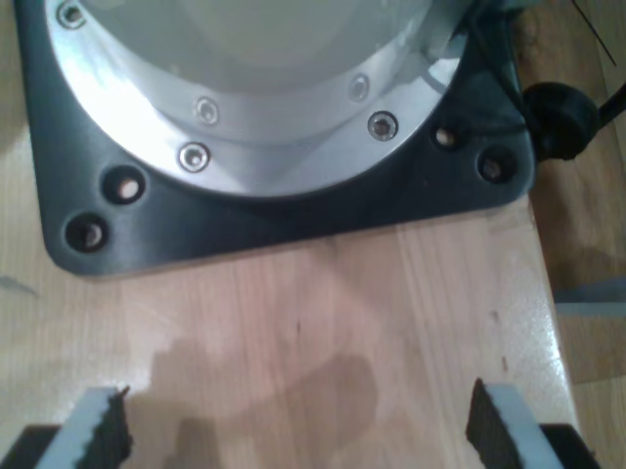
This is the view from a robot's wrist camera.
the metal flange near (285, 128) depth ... 123 mm
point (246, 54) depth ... 89 mm
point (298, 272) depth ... 183 mm
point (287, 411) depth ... 179 mm
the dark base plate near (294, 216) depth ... 165 mm
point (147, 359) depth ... 178 mm
